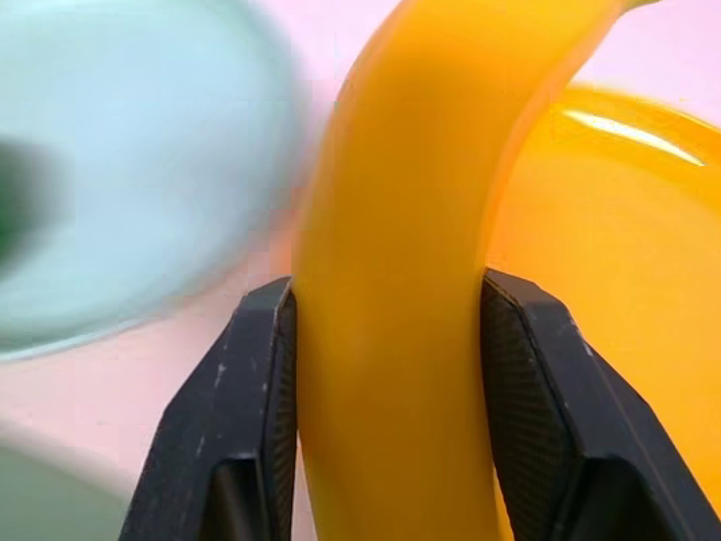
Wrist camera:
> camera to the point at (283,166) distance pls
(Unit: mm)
Its depth is about 197 millimetres.
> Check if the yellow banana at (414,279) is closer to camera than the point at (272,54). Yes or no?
yes
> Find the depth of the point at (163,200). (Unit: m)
Close to 0.194 metres.
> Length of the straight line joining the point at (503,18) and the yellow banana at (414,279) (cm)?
Estimated: 4.9 centimetres.
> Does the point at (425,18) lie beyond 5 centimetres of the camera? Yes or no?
yes
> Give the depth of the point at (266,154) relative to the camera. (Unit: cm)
That's 20.3 centimetres.
